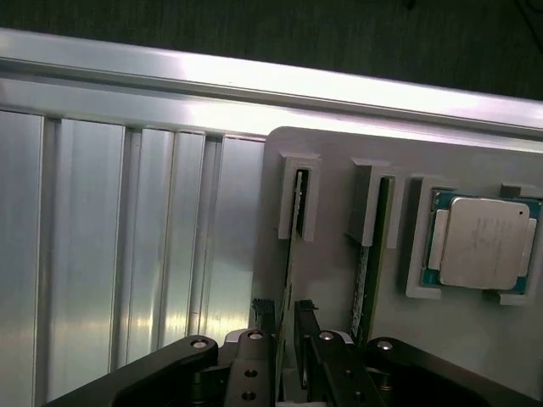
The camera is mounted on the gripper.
Order the ram located at x=289, y=271 and point x=104, y=274 by distance to the camera: which is closest? -> ram located at x=289, y=271
Give me the depth of point x=189, y=237. I need it in millimetres. Number only. -> 170
Is point x=482, y=263 more in the foreground than point x=349, y=16? -> yes
Please report the distance between the lens and point x=201, y=296. I need it in millimetres. Number only. -> 174
how far away is point x=264, y=208 from the camera in this shot
I need it in millimetres. Number only. -> 163
Distance between the ram located at x=289, y=271 and point x=482, y=263 please
I need it in millimetres. Number only. -> 91
So how far away from us is point x=293, y=48 in this picture (millimetres)? Number only. -> 958
Next, the distance between point x=104, y=274 and point x=189, y=237. I need it in millimetres. Number only. -> 48
